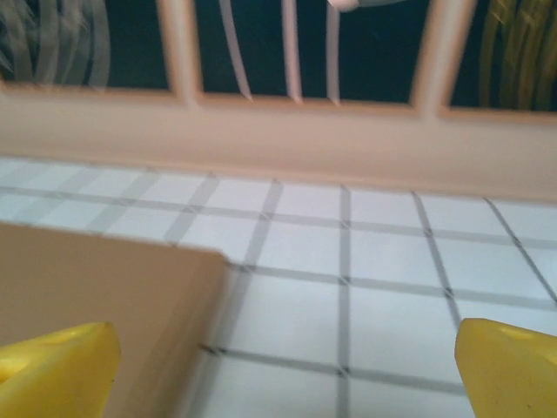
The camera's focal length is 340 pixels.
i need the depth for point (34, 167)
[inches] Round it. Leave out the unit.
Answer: 22
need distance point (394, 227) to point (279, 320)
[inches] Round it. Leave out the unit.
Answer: 8
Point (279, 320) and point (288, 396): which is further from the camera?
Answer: point (279, 320)
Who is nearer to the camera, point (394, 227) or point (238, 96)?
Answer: point (394, 227)
